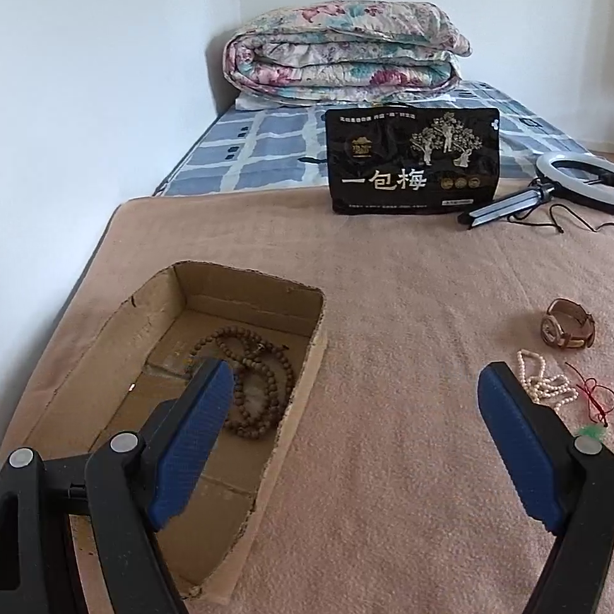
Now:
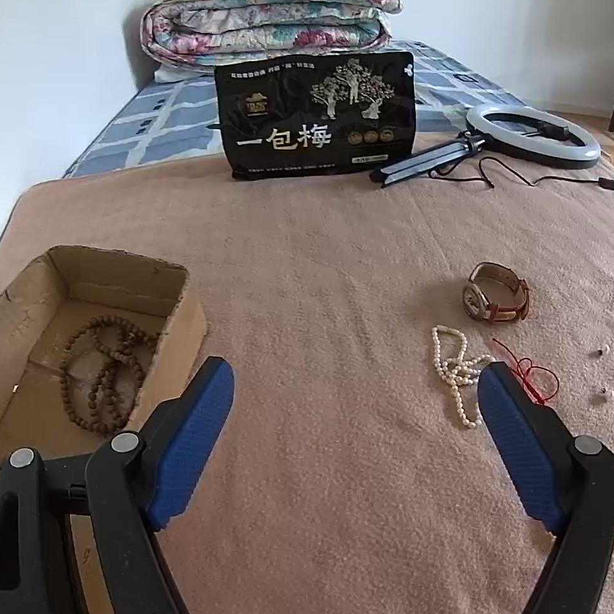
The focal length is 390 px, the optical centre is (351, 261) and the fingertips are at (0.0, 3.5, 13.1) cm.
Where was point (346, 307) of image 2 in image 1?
[447, 331]
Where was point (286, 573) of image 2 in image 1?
[400, 548]
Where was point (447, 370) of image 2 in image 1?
[531, 385]
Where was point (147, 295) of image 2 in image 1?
[273, 312]
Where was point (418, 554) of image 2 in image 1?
[507, 531]
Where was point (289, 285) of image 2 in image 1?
[397, 311]
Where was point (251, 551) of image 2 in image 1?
[371, 530]
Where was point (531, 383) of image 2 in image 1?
[594, 398]
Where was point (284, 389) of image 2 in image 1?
[399, 396]
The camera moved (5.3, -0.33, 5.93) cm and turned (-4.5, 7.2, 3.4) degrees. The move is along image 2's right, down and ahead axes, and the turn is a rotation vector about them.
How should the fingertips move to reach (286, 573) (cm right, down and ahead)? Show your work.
Match in image 1: (400, 548)
Lens distortion: too large to triangulate
Estimated depth ≈ 16.4 cm
Right of the camera ≈ -3.7 cm
Down from the camera ≈ 17.6 cm
From the fingertips = (right, down, depth) - fingertips = (-3.7, 17.6, 16.4) - (0.0, 3.5, 13.1) = (-3.7, 14.1, 3.3) cm
Would closing now pinch that exact spot? no
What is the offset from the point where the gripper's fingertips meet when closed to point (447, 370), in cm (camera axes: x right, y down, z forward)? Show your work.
Match in image 1: (531, 385)
Lens distortion: too large to triangulate
Estimated depth ≈ 27.2 cm
Right of the camera ≈ 7.1 cm
Down from the camera ≈ 8.0 cm
From the fingertips = (right, down, depth) - fingertips = (7.1, 8.0, 27.2) - (0.0, 3.5, 13.1) = (7.1, 4.5, 14.1) cm
Would closing now pinch that exact spot? no
